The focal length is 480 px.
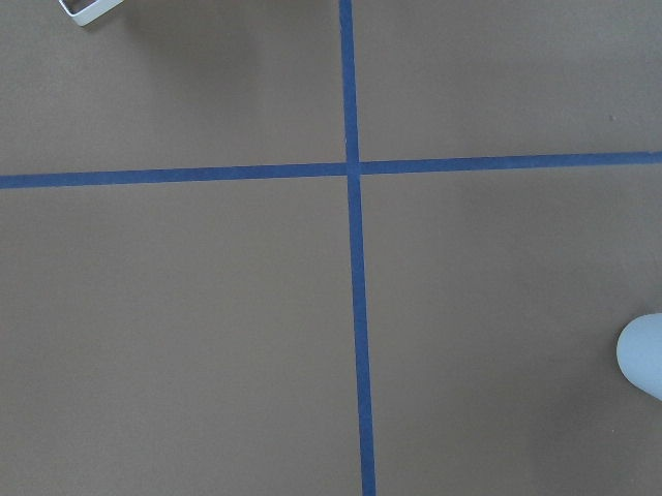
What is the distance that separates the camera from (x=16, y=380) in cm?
35.0

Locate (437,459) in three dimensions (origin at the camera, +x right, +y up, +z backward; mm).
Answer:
(78, -155, -356)

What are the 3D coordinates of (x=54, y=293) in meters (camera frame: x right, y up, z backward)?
(-0.205, -0.032, -0.355)

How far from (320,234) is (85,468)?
242 millimetres

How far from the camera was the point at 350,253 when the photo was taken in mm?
364

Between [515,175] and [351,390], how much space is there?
206mm

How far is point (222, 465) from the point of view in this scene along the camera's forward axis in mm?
351

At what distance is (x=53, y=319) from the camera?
35.4cm

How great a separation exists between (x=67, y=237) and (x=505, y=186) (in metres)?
0.332

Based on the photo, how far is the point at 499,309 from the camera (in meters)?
0.364

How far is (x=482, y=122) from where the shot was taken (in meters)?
0.373

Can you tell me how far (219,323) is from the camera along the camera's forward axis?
14.07 inches

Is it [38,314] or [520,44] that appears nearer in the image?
[38,314]

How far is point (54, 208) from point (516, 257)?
1.149ft

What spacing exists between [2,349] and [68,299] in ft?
0.197

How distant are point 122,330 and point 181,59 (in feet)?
0.688

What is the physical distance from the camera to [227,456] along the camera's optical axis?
35.2 cm

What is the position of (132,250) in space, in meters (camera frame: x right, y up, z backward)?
(-0.148, 0.000, -0.359)

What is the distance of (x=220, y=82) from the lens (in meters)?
0.368
